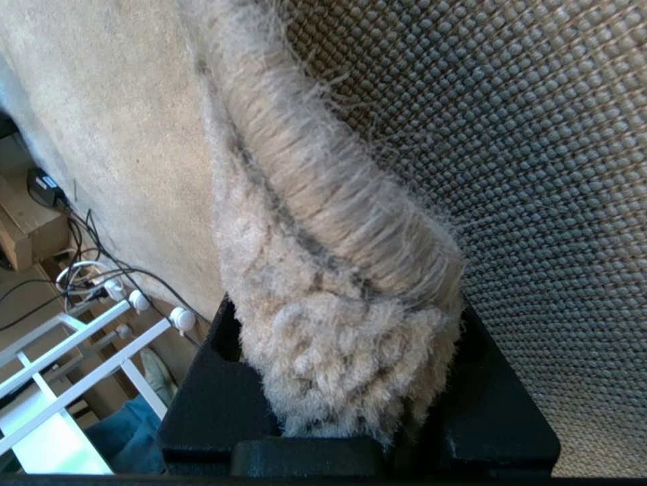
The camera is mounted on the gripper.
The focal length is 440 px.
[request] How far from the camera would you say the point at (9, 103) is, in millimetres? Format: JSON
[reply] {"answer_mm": 872}
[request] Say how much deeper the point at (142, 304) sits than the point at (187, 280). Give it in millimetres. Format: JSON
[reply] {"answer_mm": 237}
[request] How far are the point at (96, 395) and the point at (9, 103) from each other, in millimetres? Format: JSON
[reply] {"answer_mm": 1071}
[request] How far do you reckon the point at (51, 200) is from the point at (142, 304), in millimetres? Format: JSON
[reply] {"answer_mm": 329}
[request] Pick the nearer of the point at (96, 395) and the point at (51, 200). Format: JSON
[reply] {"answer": "point at (51, 200)"}
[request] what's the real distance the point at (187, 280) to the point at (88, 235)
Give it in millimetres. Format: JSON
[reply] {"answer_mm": 438}
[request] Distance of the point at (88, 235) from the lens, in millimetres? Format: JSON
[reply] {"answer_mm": 1021}
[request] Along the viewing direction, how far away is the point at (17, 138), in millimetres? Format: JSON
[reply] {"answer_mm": 959}
